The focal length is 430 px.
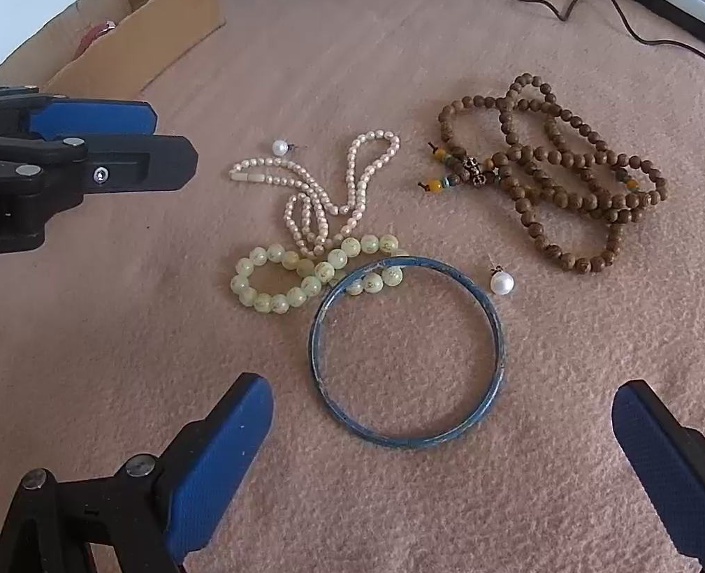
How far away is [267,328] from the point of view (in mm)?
167

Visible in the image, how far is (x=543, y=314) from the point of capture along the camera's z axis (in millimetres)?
151

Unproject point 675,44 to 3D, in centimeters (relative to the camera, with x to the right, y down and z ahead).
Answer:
(25.5, -19.9, 23.4)

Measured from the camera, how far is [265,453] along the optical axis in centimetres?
14.4

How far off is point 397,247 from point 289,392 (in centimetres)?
7.1

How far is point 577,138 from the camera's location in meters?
0.19

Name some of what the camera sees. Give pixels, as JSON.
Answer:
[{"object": "blue bangle", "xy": [406, 352]}]

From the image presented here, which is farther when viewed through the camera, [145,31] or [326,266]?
[145,31]

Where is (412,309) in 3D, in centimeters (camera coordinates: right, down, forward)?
(2.3, 0.9, 16.1)

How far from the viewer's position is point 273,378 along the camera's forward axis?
0.16 metres

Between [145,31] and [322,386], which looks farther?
[145,31]

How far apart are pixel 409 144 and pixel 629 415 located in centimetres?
16.2

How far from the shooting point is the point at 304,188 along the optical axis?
19.8cm

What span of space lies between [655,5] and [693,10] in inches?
1.67

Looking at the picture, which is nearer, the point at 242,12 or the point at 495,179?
the point at 495,179

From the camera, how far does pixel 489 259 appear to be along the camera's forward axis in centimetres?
16.6

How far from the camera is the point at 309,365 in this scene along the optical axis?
157 mm
